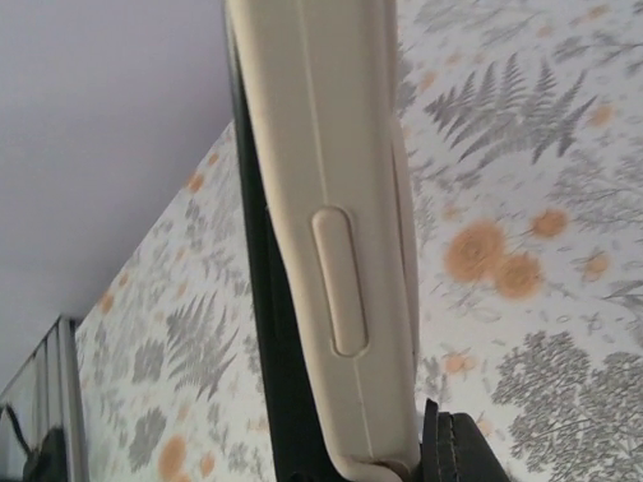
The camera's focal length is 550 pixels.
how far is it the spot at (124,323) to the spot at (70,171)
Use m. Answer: 0.217 m.
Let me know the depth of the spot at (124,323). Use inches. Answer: 28.1 in.
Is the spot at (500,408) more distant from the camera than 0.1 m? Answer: Yes.
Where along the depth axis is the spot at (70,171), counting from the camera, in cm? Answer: 77.2 cm.
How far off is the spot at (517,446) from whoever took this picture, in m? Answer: 0.285 m.
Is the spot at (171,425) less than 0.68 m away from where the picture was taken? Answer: Yes.
